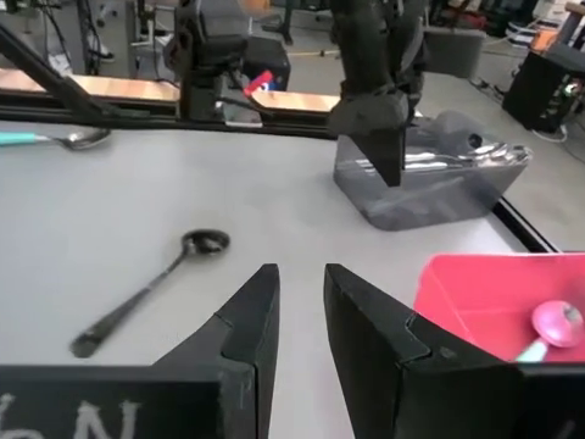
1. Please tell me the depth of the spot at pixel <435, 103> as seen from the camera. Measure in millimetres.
The camera is 3256 mm from the spot at pixel <435, 103>.
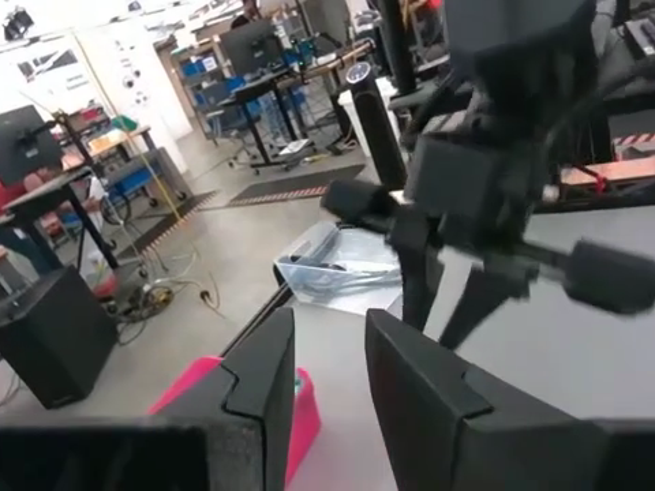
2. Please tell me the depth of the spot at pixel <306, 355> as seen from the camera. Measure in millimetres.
The camera is 614 mm from the spot at pixel <306, 355>.
